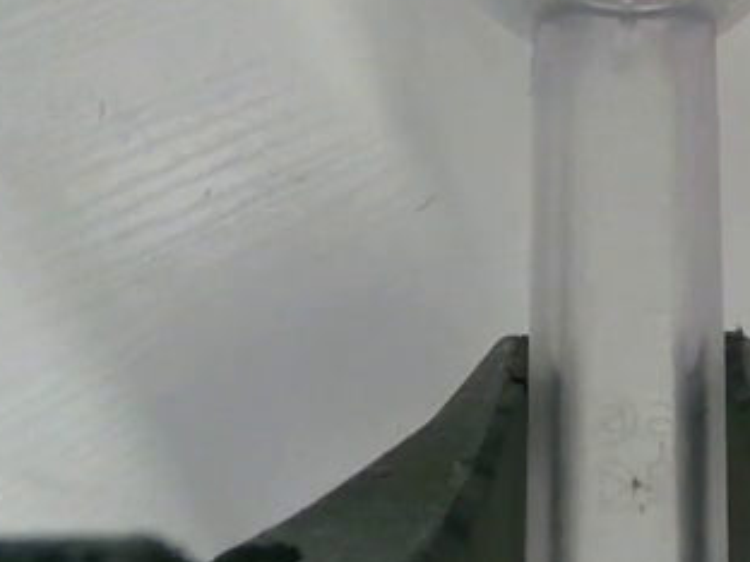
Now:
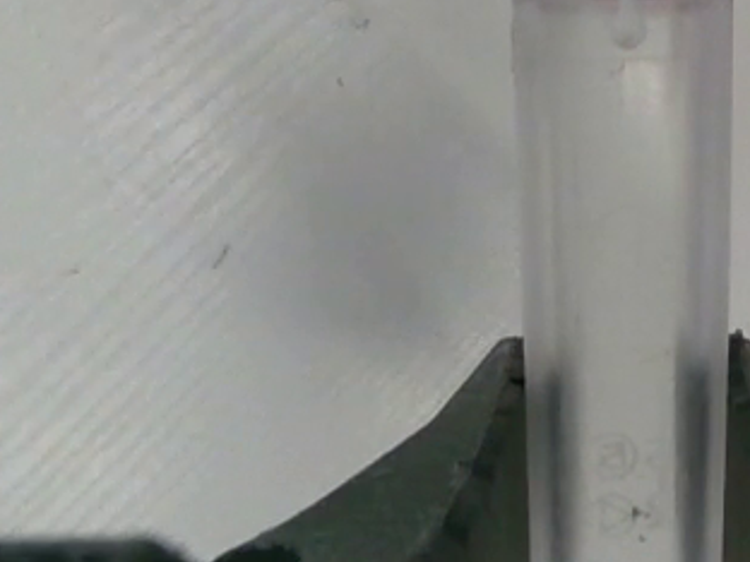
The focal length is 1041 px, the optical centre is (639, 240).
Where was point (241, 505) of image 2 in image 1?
[374, 436]
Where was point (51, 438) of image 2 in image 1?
[231, 324]
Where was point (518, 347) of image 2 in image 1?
on the gripper
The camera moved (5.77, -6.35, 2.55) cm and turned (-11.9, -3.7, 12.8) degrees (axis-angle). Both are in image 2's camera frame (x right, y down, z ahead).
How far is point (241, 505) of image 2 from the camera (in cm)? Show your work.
Match in image 1: (374, 436)
Lens distortion: small
With the camera's turn undone = (374, 436) rotated by (11.9, 3.7, -12.8) degrees = (474, 262)
Parallax in y = 262 − 505 = -243 px
Pixels from centre = 262 − 240 = 22 px
Depth = (focal length × move down − pixels from centre × move ahead) / parallax = (1041 × (-6.35) − 22 × 2.55) / (-243) = (-6610.35 − 56.1) / (-243) = -6666.45 / (-243) = 27.4 cm
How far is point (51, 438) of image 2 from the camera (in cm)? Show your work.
Match in image 1: (231, 324)
Lens distortion: small
With the camera's turn undone = (231, 324) rotated by (11.9, 3.7, -12.8) degrees = (312, 188)
Parallax in x = 312 − 51 = 261 px
Pixels from centre = 312 − 639 = -327 px
Depth = (focal length × move right − pixels from centre × move ahead) / parallax = (1041 × 5.77 − (-327) × 2.55) / 261 = (6006.57 − (-833.85)) / 261 = 6840.42 / 261 = 26.2 cm
